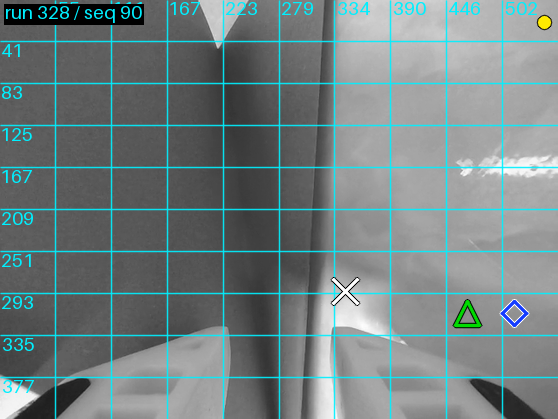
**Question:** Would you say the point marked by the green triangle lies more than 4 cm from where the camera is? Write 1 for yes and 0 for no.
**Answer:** 1

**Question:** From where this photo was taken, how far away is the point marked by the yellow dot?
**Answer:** 6.2 cm

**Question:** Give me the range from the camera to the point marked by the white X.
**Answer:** 10.8 cm

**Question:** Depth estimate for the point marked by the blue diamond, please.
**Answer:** 7.2 cm

